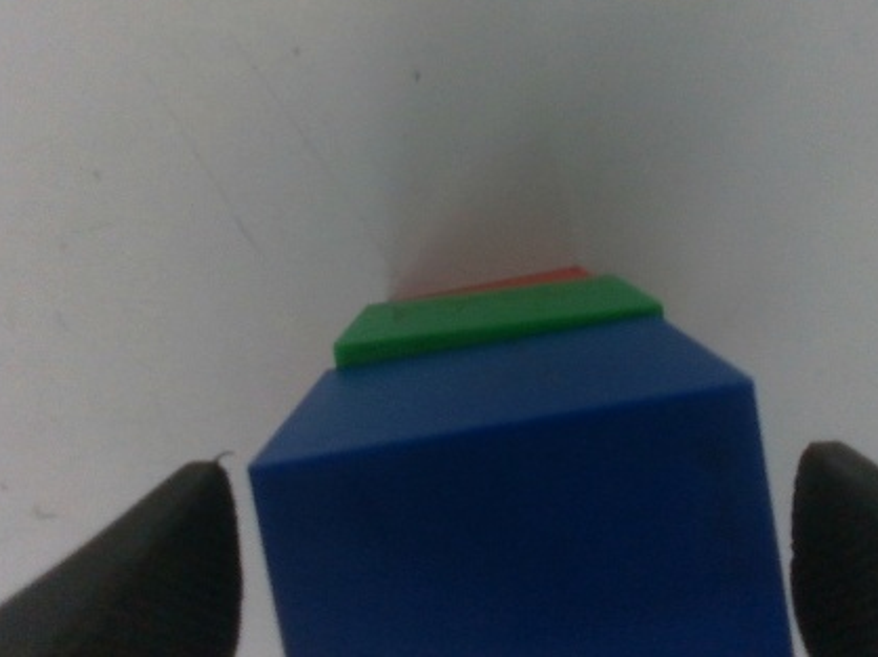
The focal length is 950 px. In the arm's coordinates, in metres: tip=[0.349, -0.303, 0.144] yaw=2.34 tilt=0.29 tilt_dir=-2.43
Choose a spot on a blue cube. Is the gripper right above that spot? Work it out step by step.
Blue cube: at (517, 511)
Going straight down, the gripper lands at: (525, 512)
Gap right in the image ≈ -0.001 m
Gap up in the image ≈ 0.000 m
Image right, in the arm's axes = (cos(yaw), sin(yaw)) = (cos(2.34), sin(2.34)) = (-0.696, 0.718)
Image up, in the arm's axes = (-sin(yaw), cos(yaw)) = (-0.718, -0.696)
Move = gap right × image right + gap up × image up = -0.001 × (-0.696, 0.718) + 0.000 × (-0.718, -0.696) = (0.001, -0.001) m
Target = tip + move = (0.349, -0.303) + (0.001, -0.001) = (0.350, -0.304) m
Distance to move = √(0.001² + (-0.001)²) = 0.001 m
Lined up (within 0.02 m)? 0.001 < 0.02, so yes
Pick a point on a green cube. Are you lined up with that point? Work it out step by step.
Green cube: at (496, 322)
Going straight down, the gripper lands at: (525, 512)
Gap right in the image ≈ -0.002 m
Gap up in the image ≈ 0.014 m
Image right, in the arm's axes = (cos(yaw), sin(yaw)) = (cos(2.34), sin(2.34)) = (-0.696, 0.718)
Image up, in the arm's axes = (-sin(yaw), cos(yaw)) = (-0.718, -0.696)
Move = gap right × image right + gap up × image up = -0.002 × (-0.696, 0.718) + 0.014 × (-0.718, -0.696) = (-0.009, -0.011) m
Target = tip + move = (0.349, -0.303) + (-0.009, -0.011) = (0.340, -0.314) m
Distance to move = √((-0.009)² + (-0.011)²) = 0.014 m
Lined up (within 0.02 m)? 0.014 < 0.02, so yes
